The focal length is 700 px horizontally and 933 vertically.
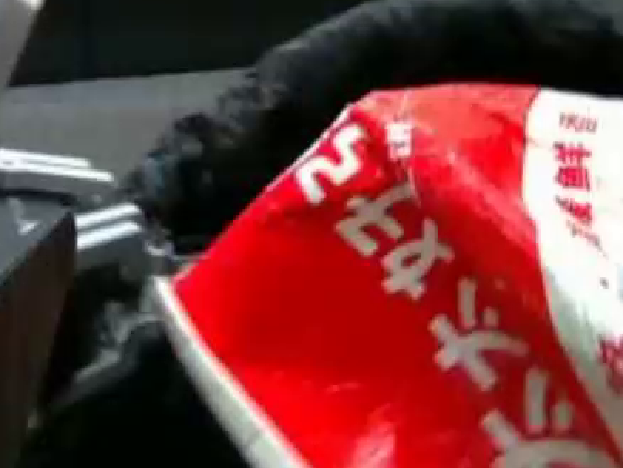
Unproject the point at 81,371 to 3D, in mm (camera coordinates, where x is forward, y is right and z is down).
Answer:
(213, -69, 31)

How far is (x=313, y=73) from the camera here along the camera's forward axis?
22.9 cm

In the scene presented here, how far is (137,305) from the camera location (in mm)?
222

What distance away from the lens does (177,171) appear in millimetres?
239

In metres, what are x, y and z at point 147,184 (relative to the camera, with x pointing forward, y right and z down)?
(0.238, -0.056, -0.013)

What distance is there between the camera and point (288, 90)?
0.232 metres

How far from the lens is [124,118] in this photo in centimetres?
65.9

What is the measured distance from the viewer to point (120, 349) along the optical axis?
217mm

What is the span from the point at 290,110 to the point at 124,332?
0.247 ft

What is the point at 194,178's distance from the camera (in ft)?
0.789

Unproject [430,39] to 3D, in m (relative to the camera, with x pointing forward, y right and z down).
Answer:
(0.212, 0.036, -0.045)

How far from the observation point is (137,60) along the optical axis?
669 millimetres

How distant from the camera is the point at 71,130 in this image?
65.1cm
